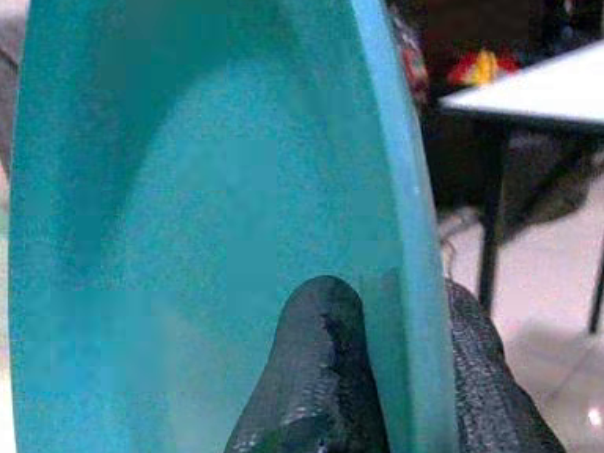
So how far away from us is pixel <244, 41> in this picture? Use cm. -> 11.7cm.
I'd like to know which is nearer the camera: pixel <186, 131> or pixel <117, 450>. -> Pixel <186, 131>.
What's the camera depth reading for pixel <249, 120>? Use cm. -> 12.2cm.
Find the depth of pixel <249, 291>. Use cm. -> 12.7cm.
